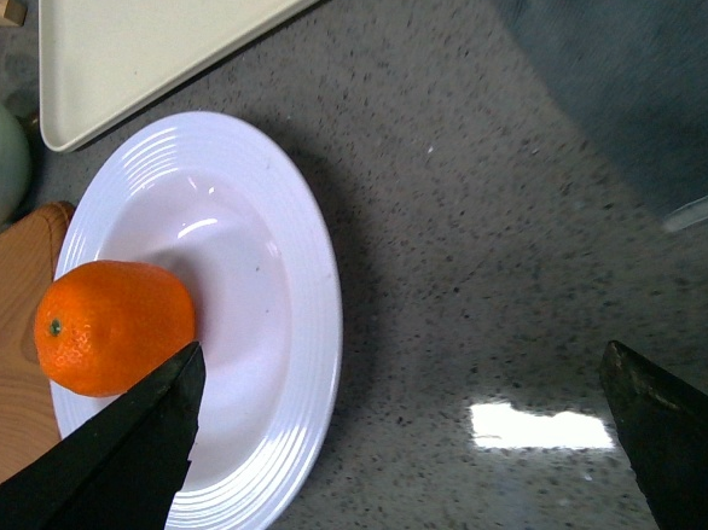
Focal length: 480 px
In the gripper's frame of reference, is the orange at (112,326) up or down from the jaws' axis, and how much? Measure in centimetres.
down 7 cm
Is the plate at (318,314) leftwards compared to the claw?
yes
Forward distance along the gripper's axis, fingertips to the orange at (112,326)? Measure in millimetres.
about 97 mm
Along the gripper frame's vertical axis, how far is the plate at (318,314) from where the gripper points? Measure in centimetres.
down 5 cm
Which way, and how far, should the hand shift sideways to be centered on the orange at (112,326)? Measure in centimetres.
left 12 cm
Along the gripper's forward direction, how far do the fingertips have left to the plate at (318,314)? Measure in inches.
about 3 in
